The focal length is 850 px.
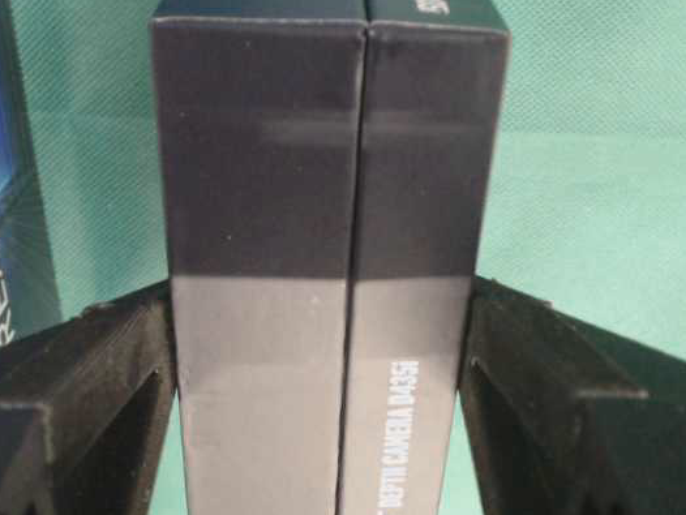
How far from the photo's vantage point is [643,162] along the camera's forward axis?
253 mm

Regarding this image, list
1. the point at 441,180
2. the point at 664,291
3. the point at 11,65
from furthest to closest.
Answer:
1. the point at 664,291
2. the point at 11,65
3. the point at 441,180

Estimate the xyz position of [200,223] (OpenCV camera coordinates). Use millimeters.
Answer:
(-22, -5, 130)

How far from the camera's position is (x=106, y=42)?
232mm

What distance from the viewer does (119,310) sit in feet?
0.423

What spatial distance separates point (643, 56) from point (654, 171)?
3.5cm

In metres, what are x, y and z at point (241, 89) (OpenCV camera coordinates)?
(-0.014, -0.024, 0.119)

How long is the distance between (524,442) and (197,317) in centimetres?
5.6

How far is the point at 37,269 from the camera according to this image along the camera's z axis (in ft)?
0.803

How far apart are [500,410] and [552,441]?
0.029 metres

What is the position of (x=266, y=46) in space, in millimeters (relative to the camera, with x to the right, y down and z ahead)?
(-10, -29, 116)

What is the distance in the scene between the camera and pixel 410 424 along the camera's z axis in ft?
0.508

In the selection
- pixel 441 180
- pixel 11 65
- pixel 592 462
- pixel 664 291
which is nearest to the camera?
pixel 592 462

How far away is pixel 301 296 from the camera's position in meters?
0.139

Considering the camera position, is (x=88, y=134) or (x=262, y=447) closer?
(x=262, y=447)

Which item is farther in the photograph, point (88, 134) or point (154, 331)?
point (88, 134)

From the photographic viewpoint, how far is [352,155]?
12.6 cm

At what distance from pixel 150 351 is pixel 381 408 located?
0.043 metres

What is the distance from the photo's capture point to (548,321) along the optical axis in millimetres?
124

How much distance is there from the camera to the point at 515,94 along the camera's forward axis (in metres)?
0.243

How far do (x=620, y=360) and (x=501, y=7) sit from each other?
0.489 feet

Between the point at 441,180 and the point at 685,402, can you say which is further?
the point at 441,180

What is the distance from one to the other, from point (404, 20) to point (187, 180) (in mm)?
39
